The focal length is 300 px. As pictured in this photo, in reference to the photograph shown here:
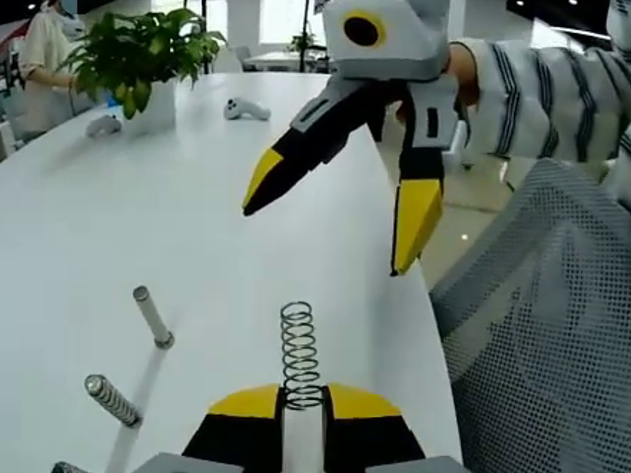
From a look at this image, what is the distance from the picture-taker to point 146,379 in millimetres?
181

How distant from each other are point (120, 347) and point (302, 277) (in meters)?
0.176

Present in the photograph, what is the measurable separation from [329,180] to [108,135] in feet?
2.192

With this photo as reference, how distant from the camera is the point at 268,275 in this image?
28.1 cm

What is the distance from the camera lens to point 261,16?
14.078 ft

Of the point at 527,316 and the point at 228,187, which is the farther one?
the point at 228,187

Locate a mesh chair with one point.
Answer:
(577, 347)

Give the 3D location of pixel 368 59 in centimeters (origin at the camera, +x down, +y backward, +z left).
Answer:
(-11.9, -17.5, -3.5)

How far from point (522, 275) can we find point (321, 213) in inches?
9.48

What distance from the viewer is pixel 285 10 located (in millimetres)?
4256

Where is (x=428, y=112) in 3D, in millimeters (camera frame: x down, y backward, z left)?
(-76, -164, -68)

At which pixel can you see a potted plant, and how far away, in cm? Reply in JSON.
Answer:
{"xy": [139, 56], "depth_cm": 47.5}

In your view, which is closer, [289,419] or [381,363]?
[289,419]

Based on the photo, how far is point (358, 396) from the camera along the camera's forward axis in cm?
9.3

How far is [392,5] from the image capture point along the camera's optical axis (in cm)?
13.2

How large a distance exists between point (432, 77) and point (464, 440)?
0.274m

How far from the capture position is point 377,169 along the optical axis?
493mm

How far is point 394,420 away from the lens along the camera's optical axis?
0.242 feet
